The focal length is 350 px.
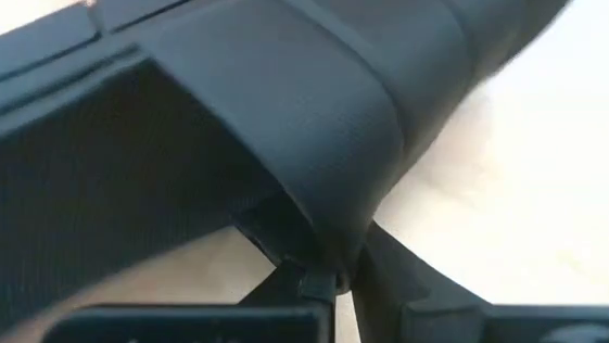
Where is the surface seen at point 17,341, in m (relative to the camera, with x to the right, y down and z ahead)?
(-0.110, 0.065, 0.137)

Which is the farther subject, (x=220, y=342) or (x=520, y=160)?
(x=520, y=160)

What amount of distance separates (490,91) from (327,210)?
184 mm

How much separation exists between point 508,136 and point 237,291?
170 mm

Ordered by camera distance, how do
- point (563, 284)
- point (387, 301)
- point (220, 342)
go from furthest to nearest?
point (563, 284), point (387, 301), point (220, 342)

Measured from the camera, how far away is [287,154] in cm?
7.4

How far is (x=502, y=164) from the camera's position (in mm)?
191

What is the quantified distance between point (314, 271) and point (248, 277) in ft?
0.328

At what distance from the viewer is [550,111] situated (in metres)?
0.208

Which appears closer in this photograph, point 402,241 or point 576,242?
point 402,241

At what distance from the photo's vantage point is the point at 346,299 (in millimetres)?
154

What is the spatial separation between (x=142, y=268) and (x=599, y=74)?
288 mm

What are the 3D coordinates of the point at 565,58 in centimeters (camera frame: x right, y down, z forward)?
(17.2, -7.5, 22.5)

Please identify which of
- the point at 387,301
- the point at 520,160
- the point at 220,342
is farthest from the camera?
the point at 520,160

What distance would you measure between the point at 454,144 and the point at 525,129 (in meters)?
0.047

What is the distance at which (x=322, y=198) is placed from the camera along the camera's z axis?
7.6 cm

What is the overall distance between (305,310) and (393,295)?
0.034 metres

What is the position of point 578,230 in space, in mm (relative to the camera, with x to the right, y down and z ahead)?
(138, 30, 173)

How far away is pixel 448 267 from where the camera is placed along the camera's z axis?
16.3 cm

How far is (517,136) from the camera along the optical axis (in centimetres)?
20.0

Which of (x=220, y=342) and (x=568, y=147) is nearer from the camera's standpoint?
(x=220, y=342)

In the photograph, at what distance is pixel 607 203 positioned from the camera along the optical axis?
18.1 cm

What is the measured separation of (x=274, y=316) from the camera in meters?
0.034
